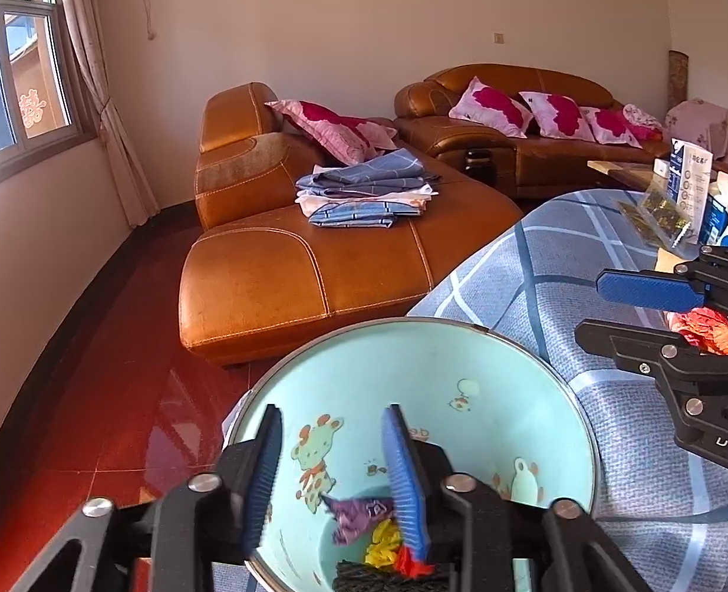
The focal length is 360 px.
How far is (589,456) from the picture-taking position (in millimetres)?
163

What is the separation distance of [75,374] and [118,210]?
1.278 meters

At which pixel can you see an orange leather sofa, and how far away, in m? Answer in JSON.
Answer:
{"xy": [331, 269], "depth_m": 0.831}

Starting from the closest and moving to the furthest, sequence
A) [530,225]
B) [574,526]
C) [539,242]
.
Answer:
[574,526]
[539,242]
[530,225]

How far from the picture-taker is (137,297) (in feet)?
5.153

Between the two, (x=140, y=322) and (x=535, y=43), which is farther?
(x=535, y=43)

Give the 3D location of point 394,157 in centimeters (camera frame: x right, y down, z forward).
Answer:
(10.1, -44.0, 110.0)

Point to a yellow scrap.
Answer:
(381,540)

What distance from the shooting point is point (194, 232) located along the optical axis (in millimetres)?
2162

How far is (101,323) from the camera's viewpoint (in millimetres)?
1415

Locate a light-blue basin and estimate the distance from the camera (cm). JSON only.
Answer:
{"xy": [425, 369], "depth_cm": 28.0}

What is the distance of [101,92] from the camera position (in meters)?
1.562

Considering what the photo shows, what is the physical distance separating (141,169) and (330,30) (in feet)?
5.234

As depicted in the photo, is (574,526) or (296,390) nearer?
(574,526)

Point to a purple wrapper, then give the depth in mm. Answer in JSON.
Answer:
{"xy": [358, 516], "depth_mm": 313}

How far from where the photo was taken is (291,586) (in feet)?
0.395

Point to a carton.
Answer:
(726, 222)

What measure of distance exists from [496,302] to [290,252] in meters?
0.624

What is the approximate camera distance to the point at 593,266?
11.12 inches

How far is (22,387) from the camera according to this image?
0.907m

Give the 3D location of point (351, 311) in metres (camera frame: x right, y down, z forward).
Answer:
(-0.027, 0.033, 0.795)

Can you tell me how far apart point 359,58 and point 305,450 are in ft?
8.446
